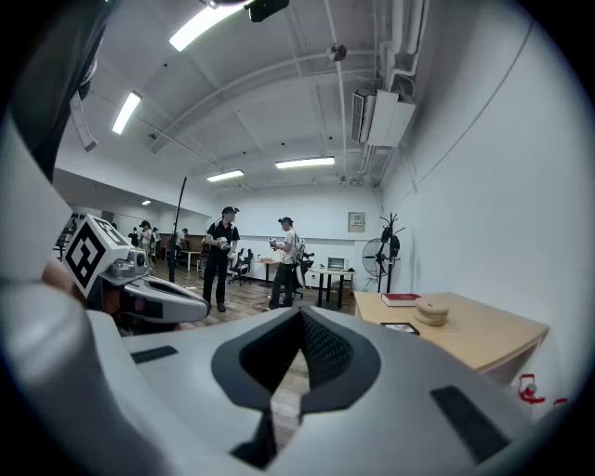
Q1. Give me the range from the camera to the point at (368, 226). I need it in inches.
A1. 138.5in.

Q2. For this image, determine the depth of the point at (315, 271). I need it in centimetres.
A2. 250.9cm.

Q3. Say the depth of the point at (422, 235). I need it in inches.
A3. 60.9in.

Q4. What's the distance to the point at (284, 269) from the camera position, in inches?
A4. 90.9in.

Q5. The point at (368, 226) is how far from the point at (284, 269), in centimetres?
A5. 253.6cm.

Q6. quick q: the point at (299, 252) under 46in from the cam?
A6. No.

